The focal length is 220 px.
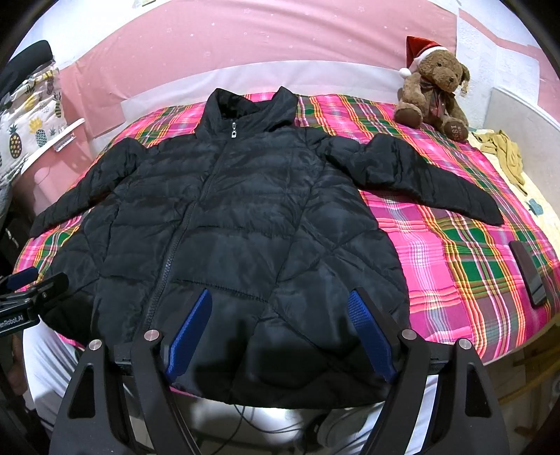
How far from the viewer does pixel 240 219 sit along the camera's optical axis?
0.252 metres

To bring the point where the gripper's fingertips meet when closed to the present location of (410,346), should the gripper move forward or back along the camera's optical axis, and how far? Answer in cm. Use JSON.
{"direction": "back", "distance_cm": 6.8}

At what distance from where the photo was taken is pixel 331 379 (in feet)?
0.459

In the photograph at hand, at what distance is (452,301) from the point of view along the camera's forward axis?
0.635ft

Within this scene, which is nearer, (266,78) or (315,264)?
(315,264)

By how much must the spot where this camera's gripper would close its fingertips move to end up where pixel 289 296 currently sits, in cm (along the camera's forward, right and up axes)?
(6.8, 1.0, -2.1)

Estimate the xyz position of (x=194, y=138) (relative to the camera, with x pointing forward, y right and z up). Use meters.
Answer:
(0.468, -0.207, 0.238)

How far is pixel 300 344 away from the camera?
0.533 feet

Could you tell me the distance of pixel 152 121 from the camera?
71.1 cm

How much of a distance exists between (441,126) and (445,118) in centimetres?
4.0

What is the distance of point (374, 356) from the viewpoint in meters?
0.073

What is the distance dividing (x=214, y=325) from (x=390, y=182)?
0.317 m

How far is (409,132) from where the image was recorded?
0.569 metres

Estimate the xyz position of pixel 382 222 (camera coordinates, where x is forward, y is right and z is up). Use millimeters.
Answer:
(293, 156, 18)

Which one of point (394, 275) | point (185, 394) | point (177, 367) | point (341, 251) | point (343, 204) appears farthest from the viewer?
point (343, 204)

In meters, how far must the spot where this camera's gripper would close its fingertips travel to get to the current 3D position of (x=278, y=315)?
0.068

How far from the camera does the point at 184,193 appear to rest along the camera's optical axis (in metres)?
0.305

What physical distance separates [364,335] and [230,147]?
0.433 m

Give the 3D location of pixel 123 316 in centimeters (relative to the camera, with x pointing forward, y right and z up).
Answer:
(16.6, -15.6, -8.2)

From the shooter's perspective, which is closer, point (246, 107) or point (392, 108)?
point (246, 107)

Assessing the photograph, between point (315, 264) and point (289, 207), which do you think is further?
point (289, 207)

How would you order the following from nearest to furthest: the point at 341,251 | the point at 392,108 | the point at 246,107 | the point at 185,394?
the point at 185,394 < the point at 341,251 < the point at 246,107 < the point at 392,108

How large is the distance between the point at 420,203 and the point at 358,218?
0.168 meters

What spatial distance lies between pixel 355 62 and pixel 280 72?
329 millimetres

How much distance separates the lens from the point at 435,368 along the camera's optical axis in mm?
55

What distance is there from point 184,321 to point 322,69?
3.229 feet

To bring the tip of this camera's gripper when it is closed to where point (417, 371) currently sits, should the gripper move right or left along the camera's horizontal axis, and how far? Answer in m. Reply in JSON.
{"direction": "right", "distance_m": 0.044}
